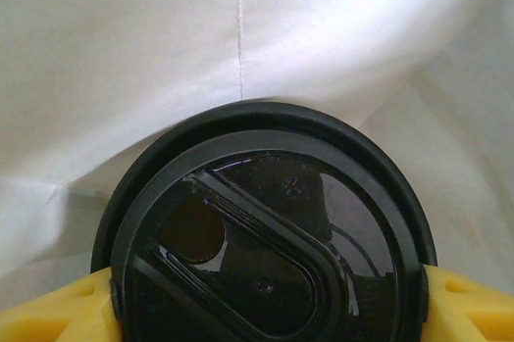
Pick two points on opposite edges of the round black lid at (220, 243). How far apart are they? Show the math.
Physical span: about 8.2 cm
Edge pixels: (96, 243), (432, 243)
Apparent span = 432 - 96 = 336 px
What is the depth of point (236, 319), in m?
0.081
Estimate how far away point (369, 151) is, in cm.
10.0
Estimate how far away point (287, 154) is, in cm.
9.1
